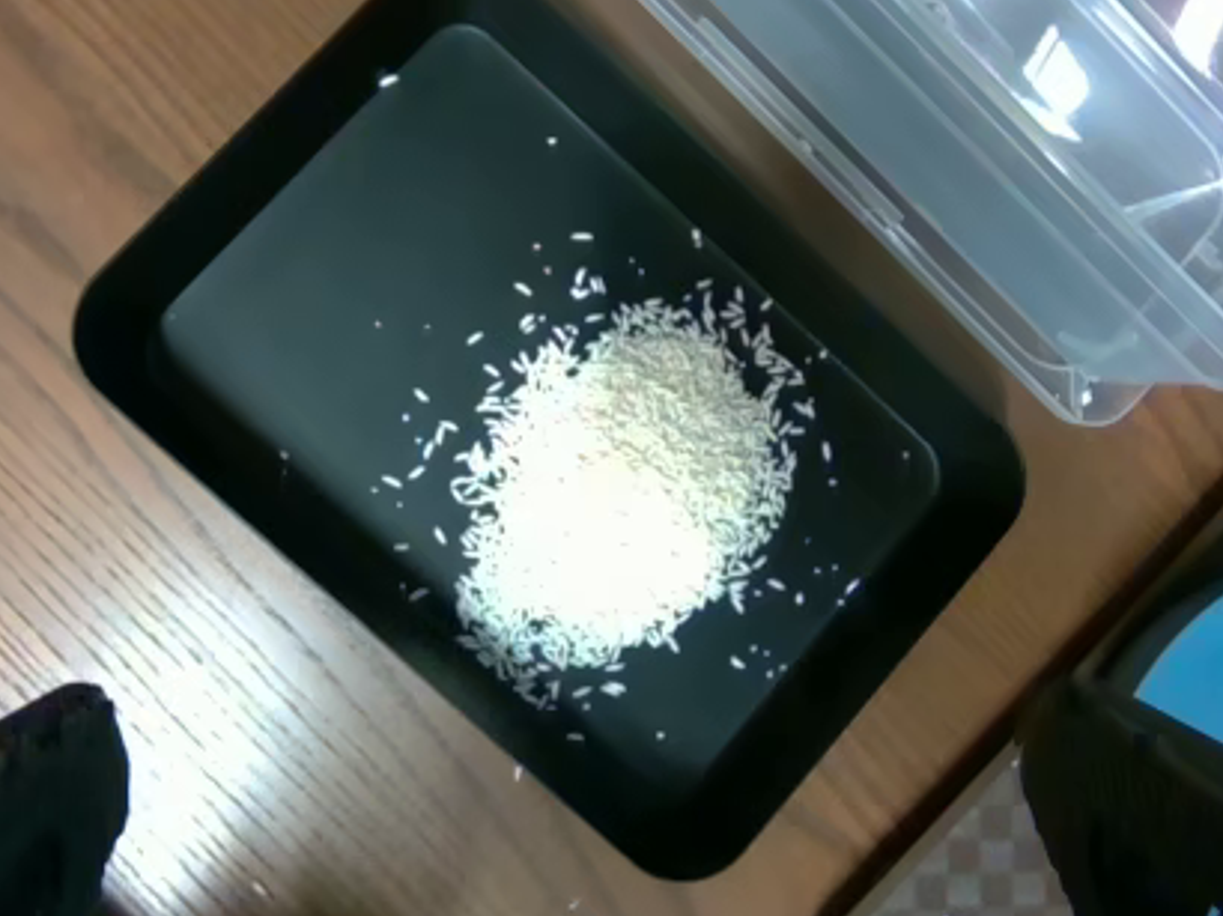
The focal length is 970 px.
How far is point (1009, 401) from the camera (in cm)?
36.5
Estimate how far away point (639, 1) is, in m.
0.36
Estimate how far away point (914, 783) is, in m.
0.35
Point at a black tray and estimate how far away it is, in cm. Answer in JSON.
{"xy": [457, 144], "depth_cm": 34.8}
